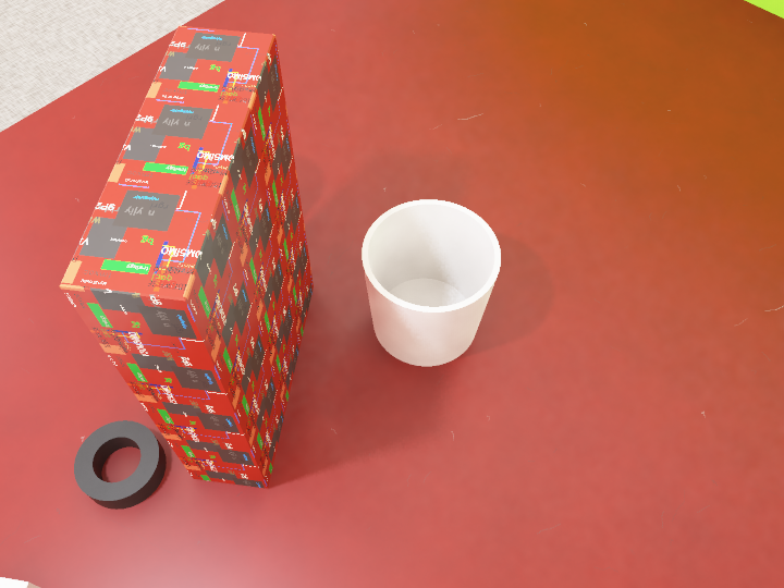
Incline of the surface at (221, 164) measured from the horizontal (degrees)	0 deg
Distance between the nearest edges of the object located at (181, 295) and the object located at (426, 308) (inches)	2 inches
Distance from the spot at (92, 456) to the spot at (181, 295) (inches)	10 inches
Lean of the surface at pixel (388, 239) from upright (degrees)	4 deg
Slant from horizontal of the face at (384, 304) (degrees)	86 deg
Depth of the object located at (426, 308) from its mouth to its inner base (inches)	3 inches
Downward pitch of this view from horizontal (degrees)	57 deg
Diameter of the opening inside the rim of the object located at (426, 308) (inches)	3 inches
